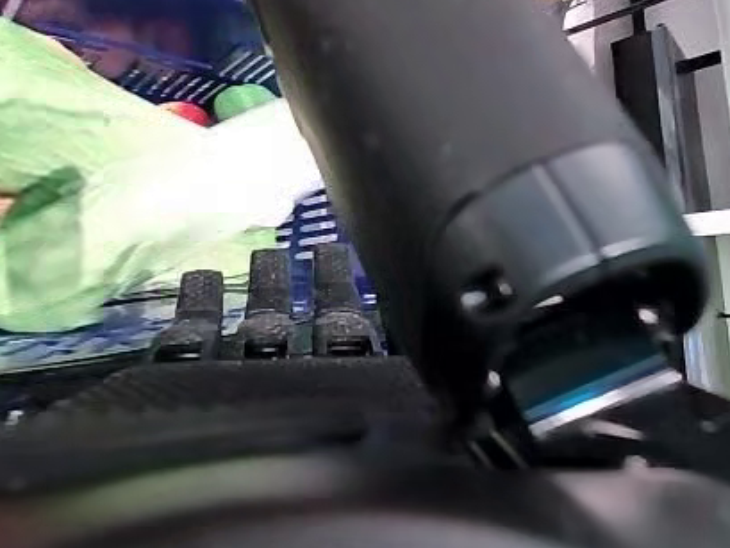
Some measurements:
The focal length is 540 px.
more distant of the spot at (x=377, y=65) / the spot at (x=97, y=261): spot at (x=97, y=261)
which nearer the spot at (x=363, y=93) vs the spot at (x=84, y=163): spot at (x=363, y=93)
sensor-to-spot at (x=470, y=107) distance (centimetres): 5.7
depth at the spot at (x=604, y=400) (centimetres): 6.0
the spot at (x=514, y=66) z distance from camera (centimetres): 5.9
